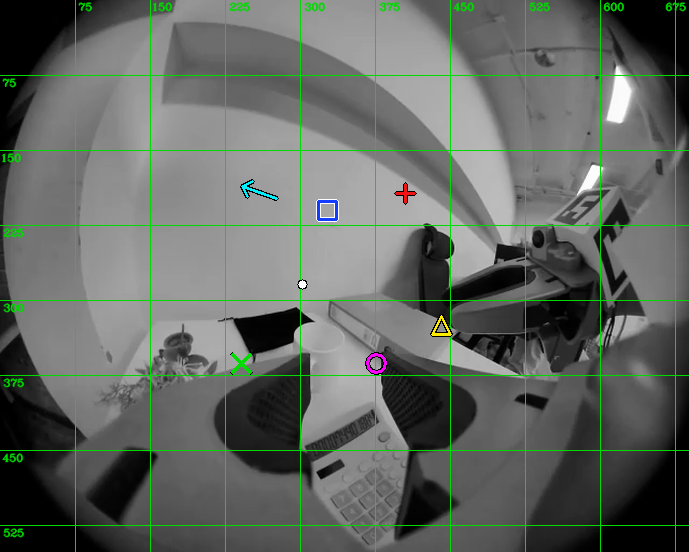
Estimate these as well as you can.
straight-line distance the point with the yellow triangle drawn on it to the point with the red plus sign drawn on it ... 59 centimeters
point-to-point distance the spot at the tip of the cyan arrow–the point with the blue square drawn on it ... 26 centimeters
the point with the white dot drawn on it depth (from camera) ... 52 centimeters
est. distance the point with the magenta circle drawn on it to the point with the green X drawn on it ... 28 centimeters
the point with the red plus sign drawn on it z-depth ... 69 centimeters
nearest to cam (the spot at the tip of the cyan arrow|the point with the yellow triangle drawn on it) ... The spot at the tip of the cyan arrow
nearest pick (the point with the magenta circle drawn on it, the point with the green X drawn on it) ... The point with the green X drawn on it
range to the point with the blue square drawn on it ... 51 centimeters
